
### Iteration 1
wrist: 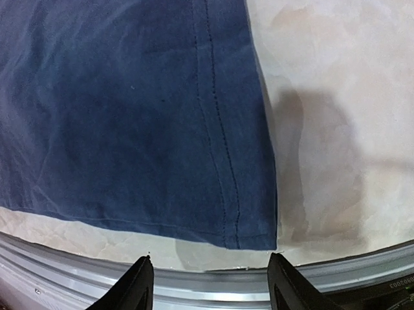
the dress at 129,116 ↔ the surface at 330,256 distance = 132 mm

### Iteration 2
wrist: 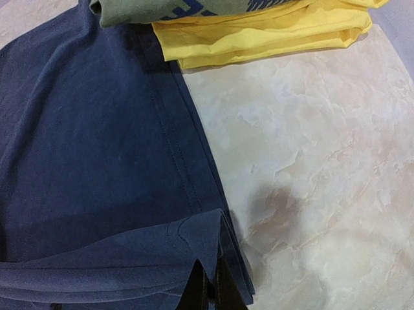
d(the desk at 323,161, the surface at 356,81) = 91 mm

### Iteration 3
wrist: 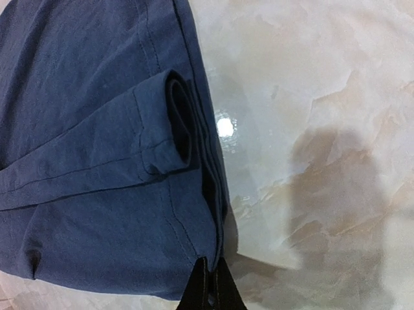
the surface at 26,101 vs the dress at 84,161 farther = The surface at 26,101
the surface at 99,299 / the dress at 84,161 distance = 104 mm
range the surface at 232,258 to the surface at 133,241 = 54 mm
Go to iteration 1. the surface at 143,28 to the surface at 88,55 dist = 36 mm

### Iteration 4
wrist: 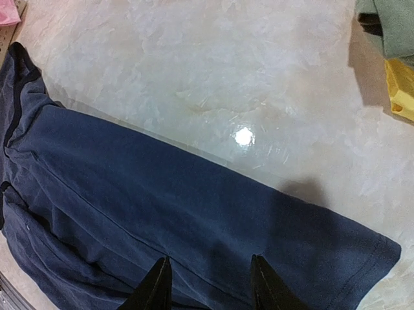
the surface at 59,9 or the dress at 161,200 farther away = The surface at 59,9
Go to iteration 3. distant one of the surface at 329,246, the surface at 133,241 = The surface at 133,241
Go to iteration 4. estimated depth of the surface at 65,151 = 204 mm

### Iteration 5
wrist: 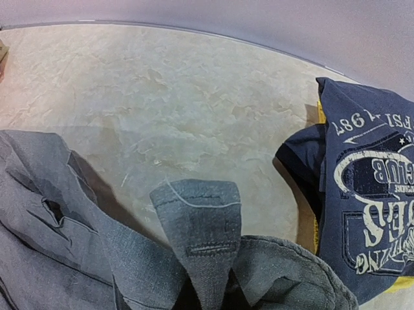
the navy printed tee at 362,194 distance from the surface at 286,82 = 216 mm

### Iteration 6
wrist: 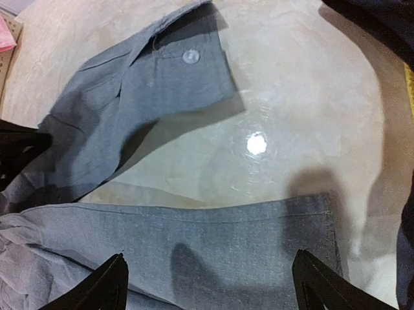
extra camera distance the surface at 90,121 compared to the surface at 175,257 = 47 mm
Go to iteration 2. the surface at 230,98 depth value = 170 mm
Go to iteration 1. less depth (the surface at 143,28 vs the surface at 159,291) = The surface at 143,28
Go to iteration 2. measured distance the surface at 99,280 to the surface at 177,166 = 101 mm
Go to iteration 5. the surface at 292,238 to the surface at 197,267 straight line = 202 mm
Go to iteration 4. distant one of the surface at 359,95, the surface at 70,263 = The surface at 70,263
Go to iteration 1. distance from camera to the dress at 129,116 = 101 mm
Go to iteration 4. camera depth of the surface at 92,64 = 216 mm
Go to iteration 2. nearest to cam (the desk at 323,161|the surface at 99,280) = The surface at 99,280
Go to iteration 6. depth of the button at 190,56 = 158 mm
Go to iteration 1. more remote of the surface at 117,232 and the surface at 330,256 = The surface at 117,232
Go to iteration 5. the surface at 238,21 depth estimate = 326 mm
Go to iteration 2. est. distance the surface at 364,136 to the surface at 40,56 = 345 mm
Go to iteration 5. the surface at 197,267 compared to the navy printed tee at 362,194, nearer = The surface at 197,267
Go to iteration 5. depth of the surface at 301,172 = 225 mm
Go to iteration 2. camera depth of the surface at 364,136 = 161 mm
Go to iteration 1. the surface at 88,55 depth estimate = 98 mm
